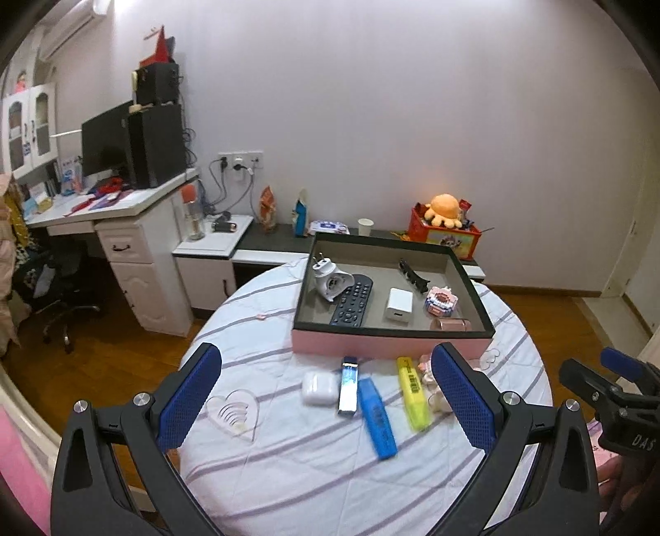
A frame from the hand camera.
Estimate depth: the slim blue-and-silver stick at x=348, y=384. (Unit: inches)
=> The slim blue-and-silver stick at x=348, y=384 sits about 11.0 in away.
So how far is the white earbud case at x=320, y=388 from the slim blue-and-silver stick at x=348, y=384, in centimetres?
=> Roughly 3.5 cm.
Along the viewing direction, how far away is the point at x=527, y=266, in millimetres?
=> Looks like 1413 mm.
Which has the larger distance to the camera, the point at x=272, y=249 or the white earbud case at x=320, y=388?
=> It would be the point at x=272, y=249.
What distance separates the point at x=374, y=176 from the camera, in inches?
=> Roughly 46.1 in.
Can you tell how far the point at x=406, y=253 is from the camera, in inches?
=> Roughly 19.1 in from the viewpoint.
